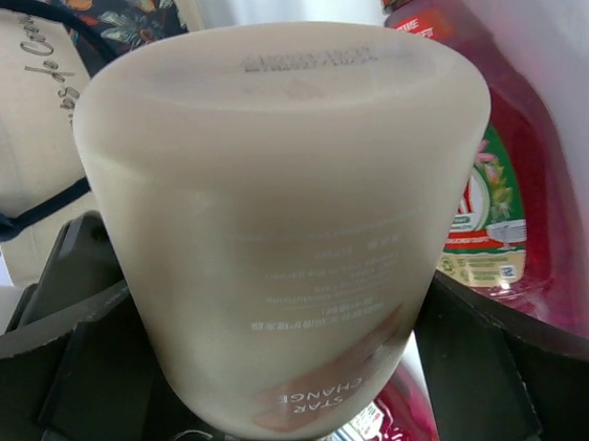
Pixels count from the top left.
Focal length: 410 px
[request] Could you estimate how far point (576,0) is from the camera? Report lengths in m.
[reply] 0.165
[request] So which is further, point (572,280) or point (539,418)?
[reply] point (572,280)
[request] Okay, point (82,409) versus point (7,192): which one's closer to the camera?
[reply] point (82,409)
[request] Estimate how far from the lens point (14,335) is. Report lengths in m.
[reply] 0.082
